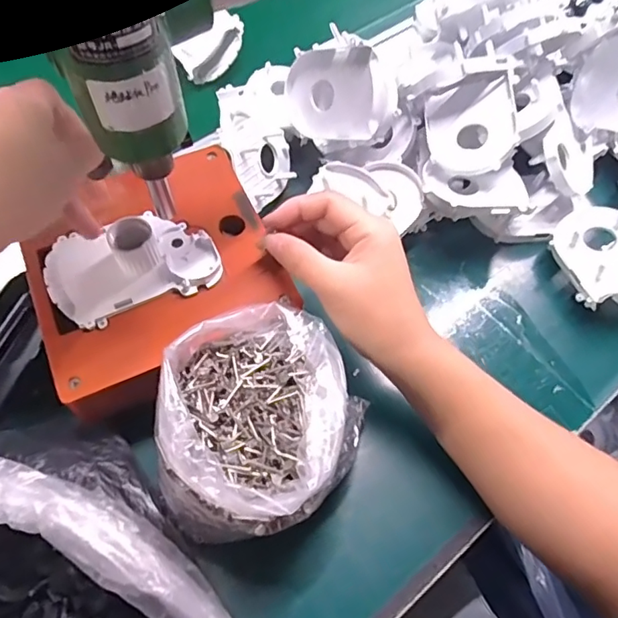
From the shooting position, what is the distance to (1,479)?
0.27 meters

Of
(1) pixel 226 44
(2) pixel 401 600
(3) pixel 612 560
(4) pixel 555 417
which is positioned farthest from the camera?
(1) pixel 226 44

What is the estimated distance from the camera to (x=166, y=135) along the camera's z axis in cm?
25.7

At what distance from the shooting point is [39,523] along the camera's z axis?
25.9 cm

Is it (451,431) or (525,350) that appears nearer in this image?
(451,431)

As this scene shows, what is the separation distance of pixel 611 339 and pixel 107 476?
0.36 m

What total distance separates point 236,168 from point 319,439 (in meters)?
0.23

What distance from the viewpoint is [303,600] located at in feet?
1.02

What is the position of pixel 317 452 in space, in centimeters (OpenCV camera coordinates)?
(0.4, 6.9, 25.2)

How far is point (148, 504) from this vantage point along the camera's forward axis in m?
0.29

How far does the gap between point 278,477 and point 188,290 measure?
0.424 ft

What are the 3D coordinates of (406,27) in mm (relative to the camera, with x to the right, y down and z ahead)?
(104, -301, 559)

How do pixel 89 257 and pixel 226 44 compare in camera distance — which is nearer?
pixel 89 257

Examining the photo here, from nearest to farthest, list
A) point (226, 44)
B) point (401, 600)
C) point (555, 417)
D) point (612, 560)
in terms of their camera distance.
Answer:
point (612, 560), point (401, 600), point (555, 417), point (226, 44)

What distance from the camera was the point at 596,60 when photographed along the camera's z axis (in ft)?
1.34

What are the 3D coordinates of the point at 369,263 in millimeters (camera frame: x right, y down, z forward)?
(34, -26, 291)

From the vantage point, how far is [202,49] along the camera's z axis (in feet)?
1.65

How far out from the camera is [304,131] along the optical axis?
16.82 inches

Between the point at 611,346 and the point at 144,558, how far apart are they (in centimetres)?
34.9

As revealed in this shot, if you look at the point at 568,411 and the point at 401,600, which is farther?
the point at 568,411

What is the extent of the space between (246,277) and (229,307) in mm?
23

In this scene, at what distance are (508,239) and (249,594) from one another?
328mm

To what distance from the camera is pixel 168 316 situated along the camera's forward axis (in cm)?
32.3
